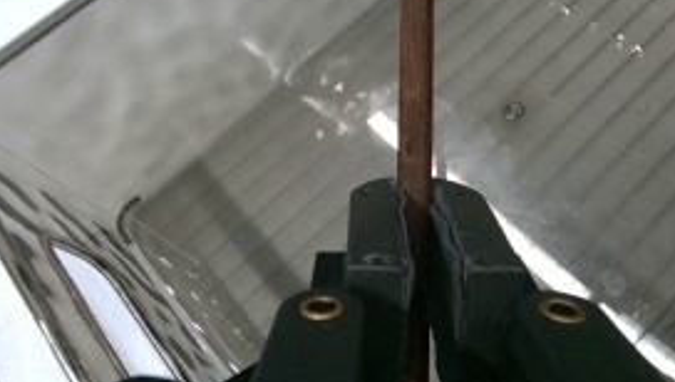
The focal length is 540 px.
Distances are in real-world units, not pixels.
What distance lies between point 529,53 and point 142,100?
13.4cm

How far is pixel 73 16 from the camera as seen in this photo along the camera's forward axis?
0.141 m

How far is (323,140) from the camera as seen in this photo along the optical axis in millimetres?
196

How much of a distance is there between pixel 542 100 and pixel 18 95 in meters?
0.159

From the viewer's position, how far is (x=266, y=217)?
7.45 inches

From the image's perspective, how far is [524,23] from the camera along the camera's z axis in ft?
0.645

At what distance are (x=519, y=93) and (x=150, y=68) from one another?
0.123 m

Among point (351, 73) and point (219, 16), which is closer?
point (219, 16)

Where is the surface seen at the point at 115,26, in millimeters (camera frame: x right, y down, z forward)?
(-62, -46, 151)

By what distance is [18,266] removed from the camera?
0.362ft

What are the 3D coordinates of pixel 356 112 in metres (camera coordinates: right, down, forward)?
(0.007, -0.029, 0.197)

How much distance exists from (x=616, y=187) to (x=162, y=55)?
0.147m

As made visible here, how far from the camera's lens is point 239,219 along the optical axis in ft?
0.628

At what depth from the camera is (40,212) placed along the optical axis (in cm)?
14.2

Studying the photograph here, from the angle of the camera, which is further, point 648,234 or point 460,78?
point 460,78

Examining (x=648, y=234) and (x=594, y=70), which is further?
(x=594, y=70)

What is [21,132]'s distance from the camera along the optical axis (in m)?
0.151

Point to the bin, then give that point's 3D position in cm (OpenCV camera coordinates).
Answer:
(80,132), at (-7.8, -1.8, 16.7)
